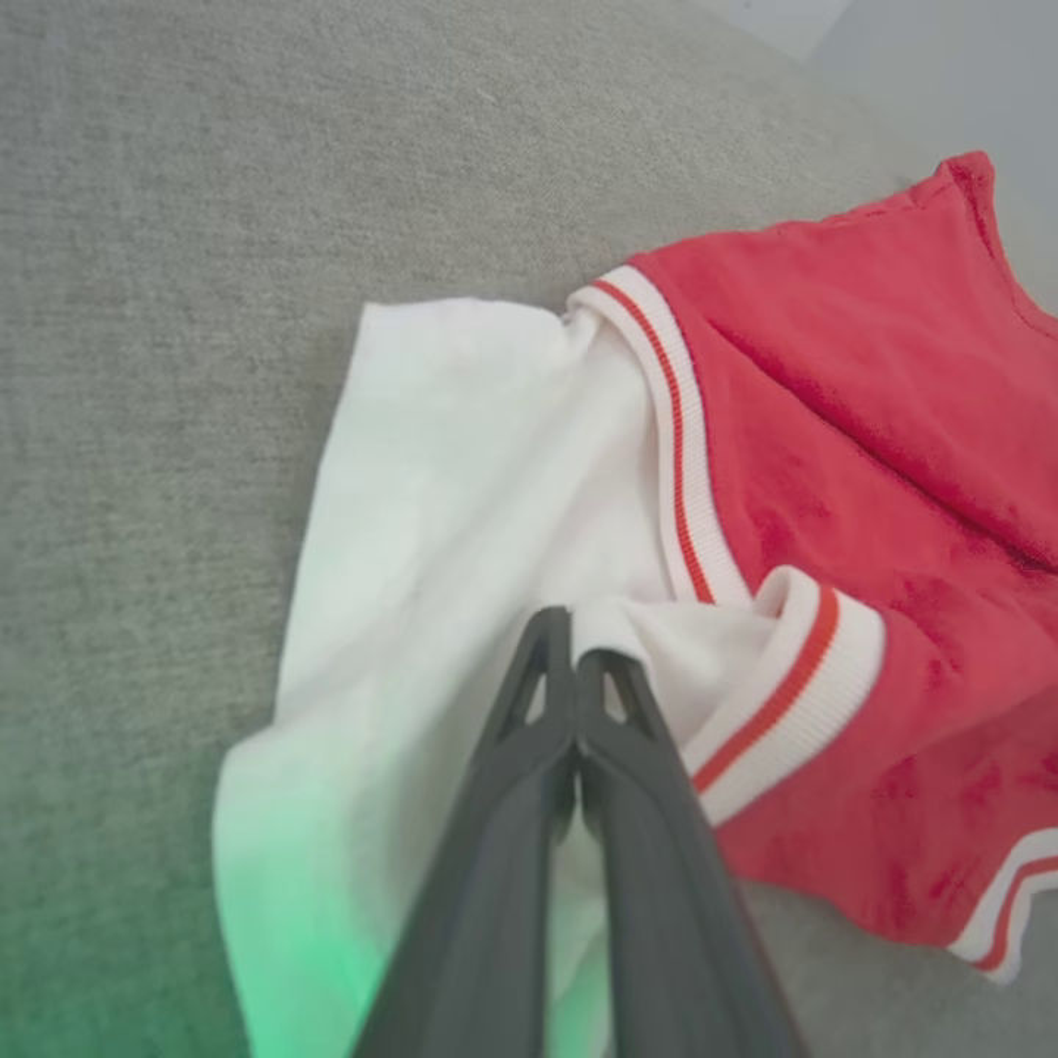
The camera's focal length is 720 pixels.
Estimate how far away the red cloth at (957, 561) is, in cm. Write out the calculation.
Actual span ≈ 18.9 cm
Endpoints: (851, 212), (1054, 877)
Span in pixels = √((1054 - 851)² + (877 - 212)²) = 695 px
Distance from the camera = focal length · actual span / span in pixels = 720 · 18.9 / 695 = 19.6 cm
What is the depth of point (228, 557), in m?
0.10
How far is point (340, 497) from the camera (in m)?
0.10
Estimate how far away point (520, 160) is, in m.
0.16
